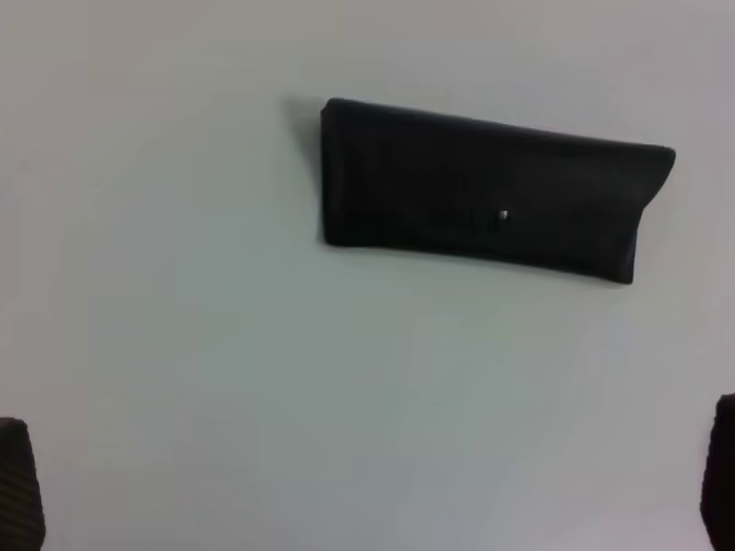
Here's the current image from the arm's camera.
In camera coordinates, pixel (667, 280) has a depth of 43.4 centimetres.
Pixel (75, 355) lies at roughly 37.0 centimetres from the camera.
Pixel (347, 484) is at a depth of 38.4 centimetres.
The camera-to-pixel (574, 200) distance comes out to 40.1 centimetres.
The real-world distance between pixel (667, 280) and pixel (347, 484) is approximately 19.9 centimetres.
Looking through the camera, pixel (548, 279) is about 42.1 centimetres away.
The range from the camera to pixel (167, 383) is 37.6 centimetres.
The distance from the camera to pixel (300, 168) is 40.5 centimetres.
